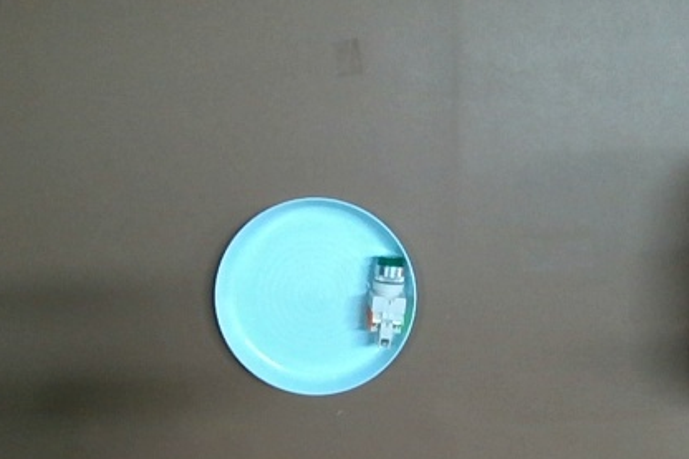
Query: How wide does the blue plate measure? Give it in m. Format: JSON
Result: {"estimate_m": 0.183}
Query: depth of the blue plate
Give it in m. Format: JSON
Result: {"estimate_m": 0.598}
